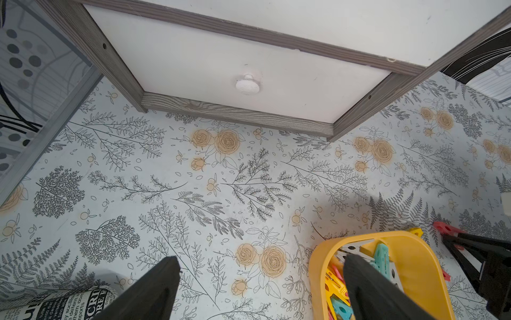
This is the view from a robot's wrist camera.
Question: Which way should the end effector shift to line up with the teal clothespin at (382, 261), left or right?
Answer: Right

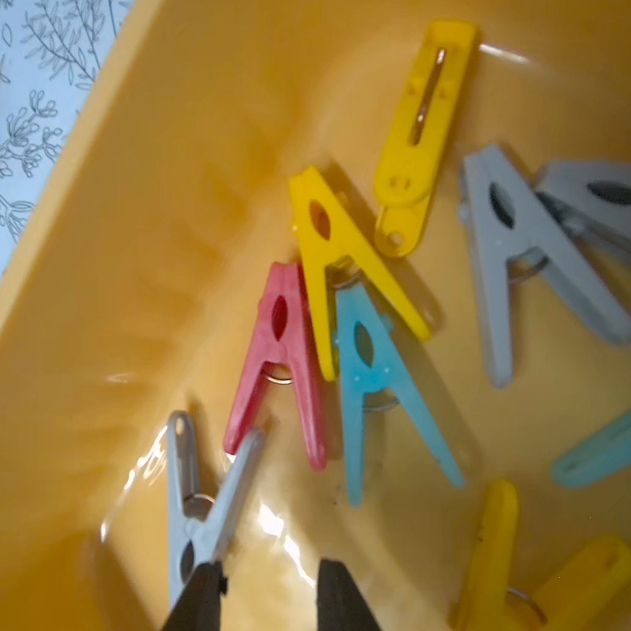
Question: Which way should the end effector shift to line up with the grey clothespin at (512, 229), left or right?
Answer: Right

